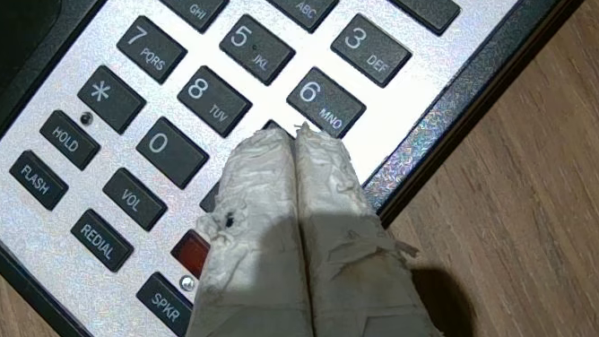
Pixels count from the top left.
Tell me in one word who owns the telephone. Unknown
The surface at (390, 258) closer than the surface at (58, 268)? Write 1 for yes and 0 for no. 1
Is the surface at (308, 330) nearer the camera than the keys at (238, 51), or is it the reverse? The surface at (308, 330).
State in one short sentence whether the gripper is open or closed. The gripper is closed.
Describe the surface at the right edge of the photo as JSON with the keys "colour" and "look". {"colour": "brown", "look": "wood grain"}
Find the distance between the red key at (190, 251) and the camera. Estimated at 13.1 centimetres.
